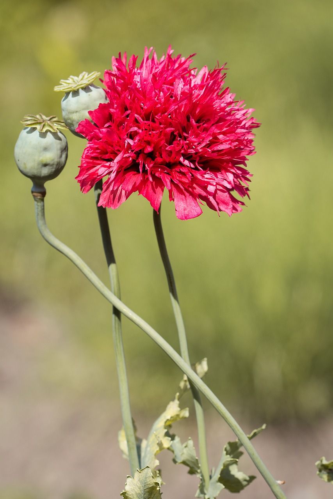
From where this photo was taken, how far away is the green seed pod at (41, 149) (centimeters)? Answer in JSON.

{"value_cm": 45.7}

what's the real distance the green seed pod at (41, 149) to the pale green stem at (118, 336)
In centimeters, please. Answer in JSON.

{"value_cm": 11.4}

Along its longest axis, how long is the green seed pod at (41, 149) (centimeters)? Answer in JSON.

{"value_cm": 4.1}

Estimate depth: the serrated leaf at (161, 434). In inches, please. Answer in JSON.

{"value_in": 21.1}

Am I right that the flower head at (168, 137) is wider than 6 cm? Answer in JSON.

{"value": true}

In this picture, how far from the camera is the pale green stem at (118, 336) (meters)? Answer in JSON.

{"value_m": 0.489}

